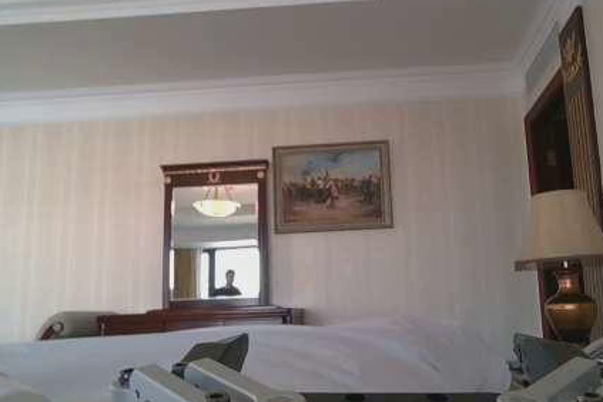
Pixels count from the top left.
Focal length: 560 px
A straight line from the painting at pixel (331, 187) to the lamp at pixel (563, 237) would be 1.85 m long.
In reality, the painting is 0.78 m wide.
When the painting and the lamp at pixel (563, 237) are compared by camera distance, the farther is the painting.
